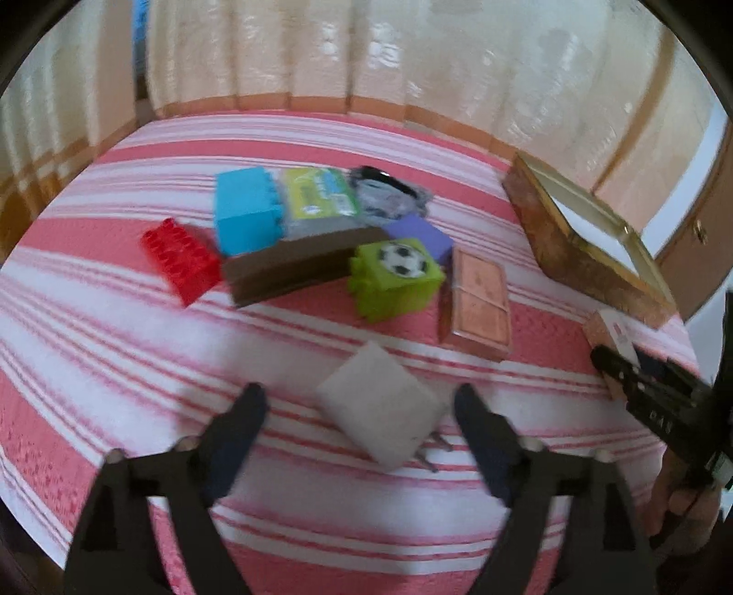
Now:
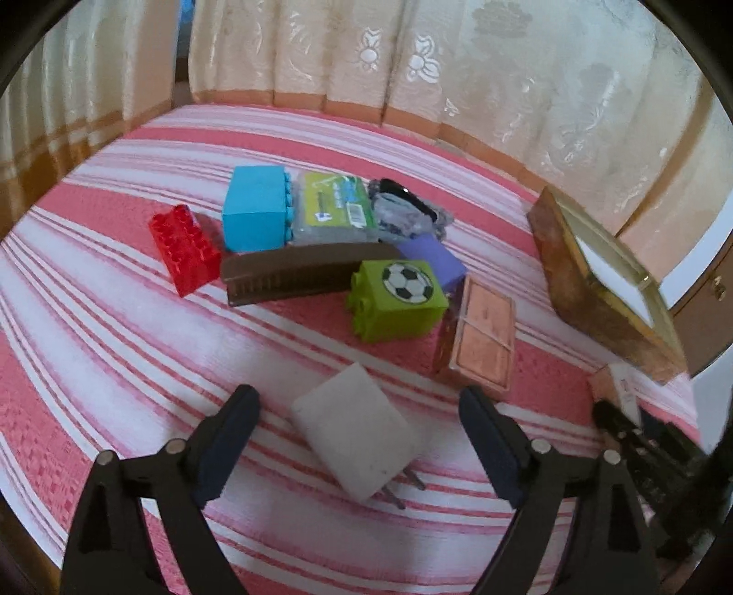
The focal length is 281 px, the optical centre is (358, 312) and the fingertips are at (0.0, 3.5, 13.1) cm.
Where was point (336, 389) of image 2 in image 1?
[356, 370]
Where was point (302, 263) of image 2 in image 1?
[299, 256]
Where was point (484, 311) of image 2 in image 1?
[477, 278]
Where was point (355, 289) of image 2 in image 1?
[355, 273]
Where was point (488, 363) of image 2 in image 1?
[488, 326]
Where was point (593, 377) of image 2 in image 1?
[587, 327]
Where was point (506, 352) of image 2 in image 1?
[503, 313]
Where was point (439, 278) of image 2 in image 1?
[431, 252]
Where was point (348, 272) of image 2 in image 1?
[344, 258]
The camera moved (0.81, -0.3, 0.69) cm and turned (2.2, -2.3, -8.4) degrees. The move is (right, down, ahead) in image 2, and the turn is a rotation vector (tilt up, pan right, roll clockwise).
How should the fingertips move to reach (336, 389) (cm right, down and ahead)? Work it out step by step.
In image 1: (356, 370)
Lens distortion: small
Corrected for the turn = (356, 370) rotated by (-2.2, 2.3, 8.4) degrees = (358, 381)
Parallax in x = 358 - 336 = 22 px
Pixels from centre = 358 - 358 = 0 px
Depth = (focal length × move right - pixels from centre × move ahead) / parallax = (281 × 0.81 - 0 × 0.69) / 22 = (227.61 - 0) / 22 = 227.61 / 22 = 10.3 cm
Right of the camera = (x - centre x) × depth / focal length = (336 - 358) × 10.3 / 281 = -0.8 cm
Down from the camera = (y - centre y) × depth / focal length = (389 - 312) × 10.3 / 281 = 2.8 cm
Offset = (right, down, depth) - fingertips = (-0.8, 2.8, 10.3) - (0.0, 3.5, 13.1) = (-0.8, -0.7, -2.8) cm
If I closed now, would that point be between the fingertips? maybe
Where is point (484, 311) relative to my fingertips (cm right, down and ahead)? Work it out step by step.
In image 1: (477, 278)
Lens distortion: small
Corrected for the turn = (477, 278) rotated by (-2.2, 2.3, 8.4) degrees = (493, 307)
Parallax in x = 493 - 484 = 9 px, too small to triangulate
Estimated depth ≈ 15.7 cm
Right of the camera ≈ 7.6 cm
Down from the camera ≈ -0.1 cm
Offset = (right, down, depth) - fingertips = (7.6, -0.1, 15.7) - (0.0, 3.5, 13.1) = (7.6, -3.6, 2.6) cm
If I closed now, would that point be between the fingertips? no
